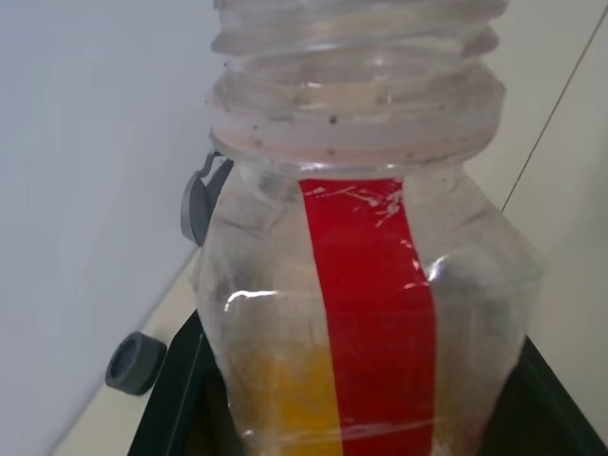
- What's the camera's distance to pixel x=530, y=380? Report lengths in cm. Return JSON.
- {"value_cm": 6.6}
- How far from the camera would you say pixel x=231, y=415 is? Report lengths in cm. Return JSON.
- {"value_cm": 6.3}
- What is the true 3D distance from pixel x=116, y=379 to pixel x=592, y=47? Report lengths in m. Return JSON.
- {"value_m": 0.535}
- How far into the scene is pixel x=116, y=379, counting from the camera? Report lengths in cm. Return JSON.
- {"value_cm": 40.6}
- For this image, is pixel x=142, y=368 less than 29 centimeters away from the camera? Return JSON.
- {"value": false}
